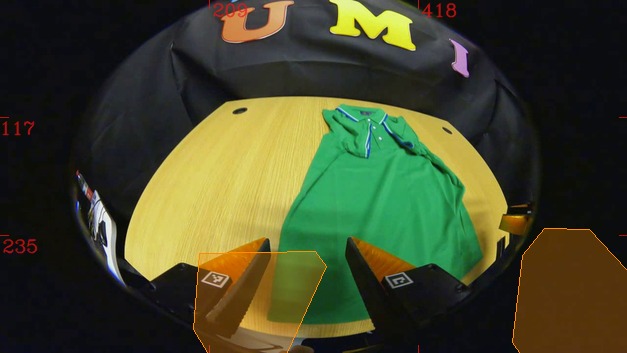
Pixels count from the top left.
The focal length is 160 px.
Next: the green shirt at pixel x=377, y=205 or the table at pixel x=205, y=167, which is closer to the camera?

The green shirt

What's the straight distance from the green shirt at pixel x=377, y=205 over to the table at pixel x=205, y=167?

Roughly 32.5 cm

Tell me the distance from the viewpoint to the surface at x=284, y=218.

Roughly 20.3 cm

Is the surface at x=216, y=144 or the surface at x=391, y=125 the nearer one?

The surface at x=216, y=144

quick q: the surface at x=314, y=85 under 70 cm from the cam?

Yes

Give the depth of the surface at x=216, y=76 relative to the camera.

Roughly 42.1 cm

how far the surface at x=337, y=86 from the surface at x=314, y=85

Roughly 9.2 cm

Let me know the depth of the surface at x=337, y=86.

Roughly 50.6 cm

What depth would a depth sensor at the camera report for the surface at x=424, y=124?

Roughly 45.0 cm

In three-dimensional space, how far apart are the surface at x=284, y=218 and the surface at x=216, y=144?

Roughly 27.3 cm

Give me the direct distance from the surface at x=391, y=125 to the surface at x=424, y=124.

Roughly 21.7 cm

